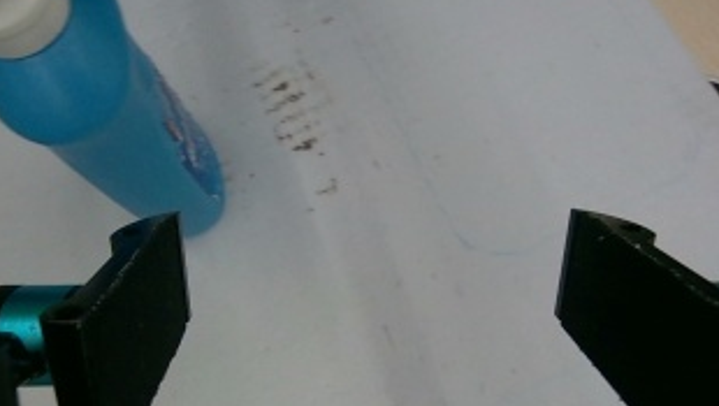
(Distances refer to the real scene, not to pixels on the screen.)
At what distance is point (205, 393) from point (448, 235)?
0.172 meters

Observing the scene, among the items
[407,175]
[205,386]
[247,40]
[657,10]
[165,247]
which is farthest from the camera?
[657,10]

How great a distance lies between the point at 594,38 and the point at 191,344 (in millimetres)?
334

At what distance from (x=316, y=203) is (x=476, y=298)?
4.42 inches

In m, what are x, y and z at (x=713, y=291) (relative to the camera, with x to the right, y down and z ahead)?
(0.047, 0.012, 0.071)

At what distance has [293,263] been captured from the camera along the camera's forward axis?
1.001ft

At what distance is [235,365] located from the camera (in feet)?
0.940

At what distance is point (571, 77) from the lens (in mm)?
351

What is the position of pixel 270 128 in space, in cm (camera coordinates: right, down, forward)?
(-5.9, -4.9, 32.9)

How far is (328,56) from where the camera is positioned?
0.346m

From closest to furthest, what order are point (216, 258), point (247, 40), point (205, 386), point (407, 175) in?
point (205, 386)
point (216, 258)
point (407, 175)
point (247, 40)

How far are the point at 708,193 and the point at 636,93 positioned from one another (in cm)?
7.7

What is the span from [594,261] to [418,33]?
291mm

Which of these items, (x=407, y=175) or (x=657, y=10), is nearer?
(x=407, y=175)

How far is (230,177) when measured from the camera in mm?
318

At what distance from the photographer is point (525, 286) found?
0.309 m

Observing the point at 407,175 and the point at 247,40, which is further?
the point at 247,40

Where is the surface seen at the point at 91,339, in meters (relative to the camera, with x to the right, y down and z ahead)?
(-0.034, 0.017, 0.061)

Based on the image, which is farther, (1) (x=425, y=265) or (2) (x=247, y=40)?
(2) (x=247, y=40)

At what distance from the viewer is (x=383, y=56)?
1.143 ft

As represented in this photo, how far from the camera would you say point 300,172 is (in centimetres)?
32.2

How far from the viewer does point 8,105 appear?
149 mm

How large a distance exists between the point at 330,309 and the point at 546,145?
0.572 ft
